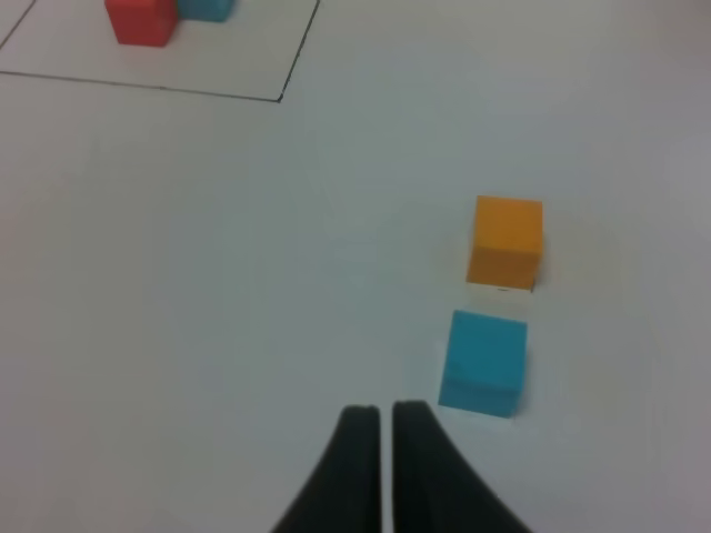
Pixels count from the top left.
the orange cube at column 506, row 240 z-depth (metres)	0.40
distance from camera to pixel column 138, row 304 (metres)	0.41
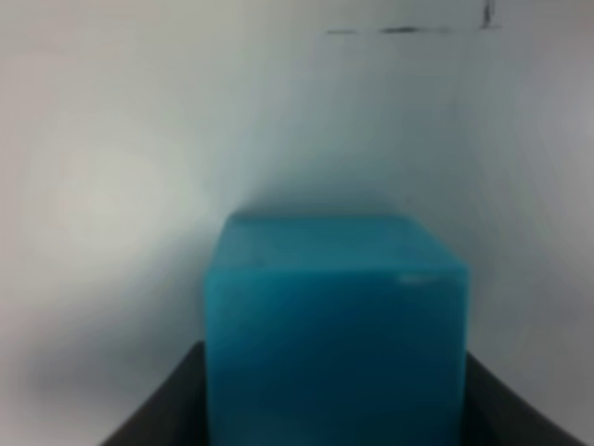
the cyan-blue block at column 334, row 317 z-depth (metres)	0.09
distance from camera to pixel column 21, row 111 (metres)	0.11
